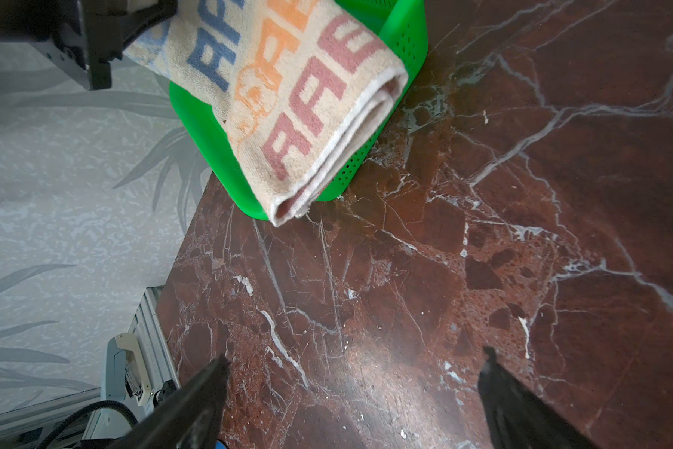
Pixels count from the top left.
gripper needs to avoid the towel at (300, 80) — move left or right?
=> right
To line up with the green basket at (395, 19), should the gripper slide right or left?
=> right
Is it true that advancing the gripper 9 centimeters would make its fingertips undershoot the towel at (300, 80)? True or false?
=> True
